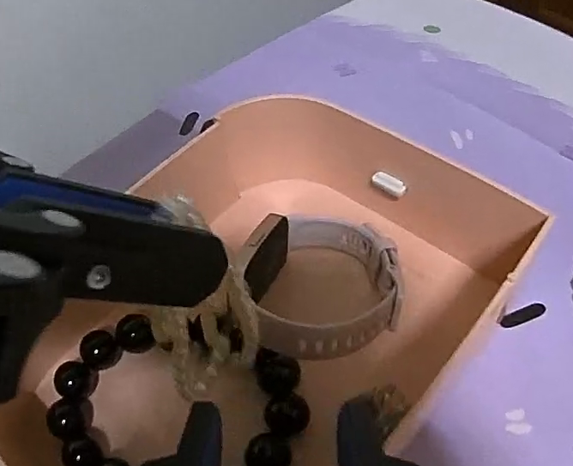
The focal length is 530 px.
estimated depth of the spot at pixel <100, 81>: 0.793 meters
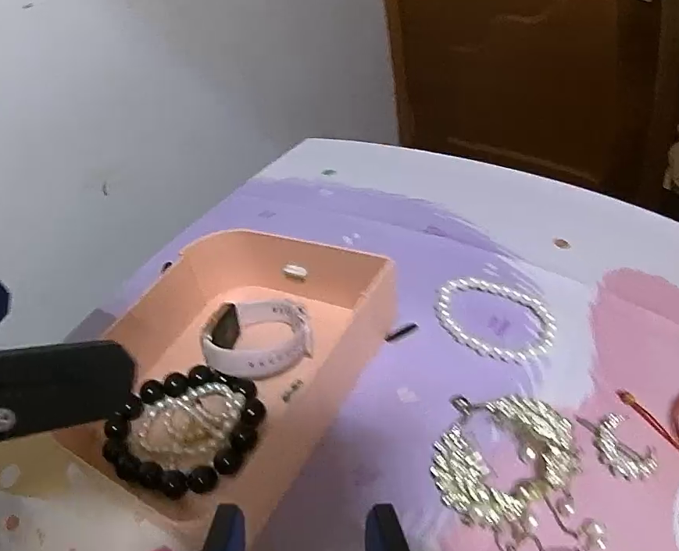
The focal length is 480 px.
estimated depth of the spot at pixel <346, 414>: 0.244 meters
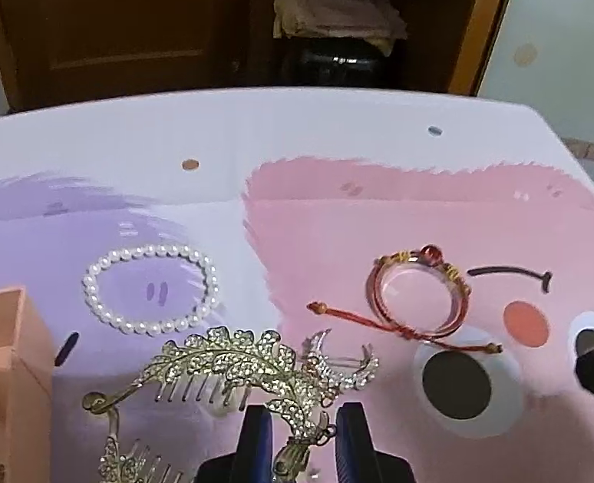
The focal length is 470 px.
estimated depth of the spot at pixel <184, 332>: 0.244 meters
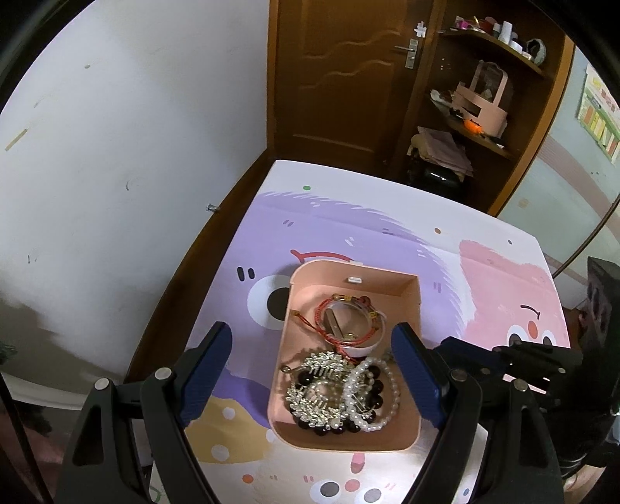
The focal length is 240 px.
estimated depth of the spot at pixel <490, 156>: 0.766 meters
